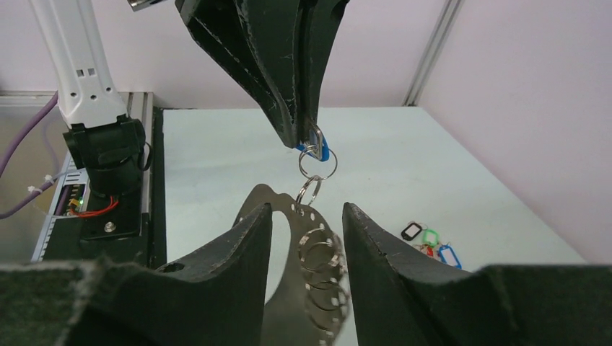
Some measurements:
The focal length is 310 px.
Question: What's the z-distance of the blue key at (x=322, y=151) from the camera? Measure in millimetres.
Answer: 154 millimetres.

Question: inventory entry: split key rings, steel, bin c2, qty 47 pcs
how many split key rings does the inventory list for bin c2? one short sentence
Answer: the inventory lists 47 pcs of split key rings in bin c2.

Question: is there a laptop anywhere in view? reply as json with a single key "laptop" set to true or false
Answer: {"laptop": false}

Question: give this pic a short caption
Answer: robot grippers working with metal rings

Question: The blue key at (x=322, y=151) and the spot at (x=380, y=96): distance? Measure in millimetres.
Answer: 837 millimetres.

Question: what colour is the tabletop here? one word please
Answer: white

